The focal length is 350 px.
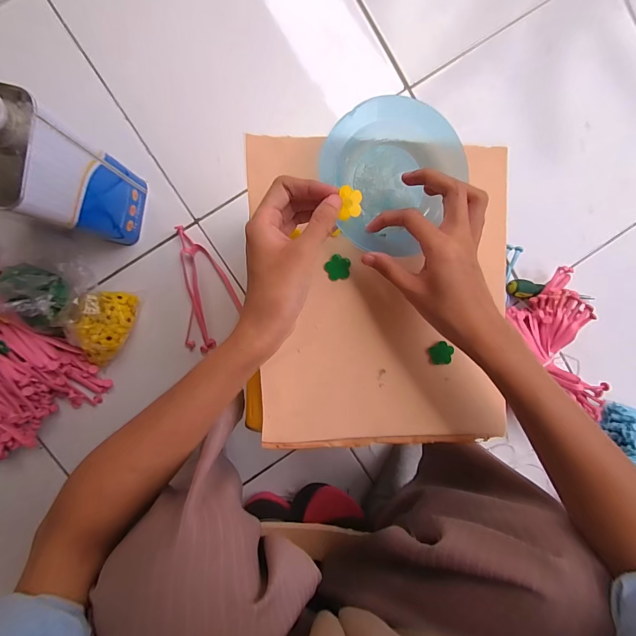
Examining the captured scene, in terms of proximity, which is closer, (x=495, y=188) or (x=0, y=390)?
(x=495, y=188)

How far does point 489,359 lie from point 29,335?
1.921 ft

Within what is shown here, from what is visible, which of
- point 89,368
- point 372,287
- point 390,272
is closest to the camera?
point 390,272

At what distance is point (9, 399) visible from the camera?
0.469 metres

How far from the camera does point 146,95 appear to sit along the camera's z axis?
53.0 centimetres

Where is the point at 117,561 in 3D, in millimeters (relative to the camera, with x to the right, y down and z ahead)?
(-126, 153, 218)

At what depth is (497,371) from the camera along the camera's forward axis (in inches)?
10.20

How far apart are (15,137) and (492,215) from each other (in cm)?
43.0

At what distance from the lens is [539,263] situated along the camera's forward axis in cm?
62.2

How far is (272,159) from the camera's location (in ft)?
1.016

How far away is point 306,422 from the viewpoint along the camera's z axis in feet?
1.069

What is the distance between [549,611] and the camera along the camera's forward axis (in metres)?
0.227

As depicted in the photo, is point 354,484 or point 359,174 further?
point 354,484

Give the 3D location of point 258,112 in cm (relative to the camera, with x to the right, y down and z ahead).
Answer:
(-10.1, -34.9, 58.6)

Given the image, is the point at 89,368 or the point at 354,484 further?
the point at 354,484

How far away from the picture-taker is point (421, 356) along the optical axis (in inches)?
13.12

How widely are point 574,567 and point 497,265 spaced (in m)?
0.242

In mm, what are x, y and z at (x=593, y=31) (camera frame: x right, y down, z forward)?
(449, -467, 564)

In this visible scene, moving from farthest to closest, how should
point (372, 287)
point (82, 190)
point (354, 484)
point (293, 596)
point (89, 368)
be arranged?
point (354, 484)
point (89, 368)
point (82, 190)
point (372, 287)
point (293, 596)

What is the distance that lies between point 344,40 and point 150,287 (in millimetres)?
513

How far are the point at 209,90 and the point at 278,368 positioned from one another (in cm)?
50.8

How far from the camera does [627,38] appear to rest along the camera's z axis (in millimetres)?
556

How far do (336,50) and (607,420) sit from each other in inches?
30.14
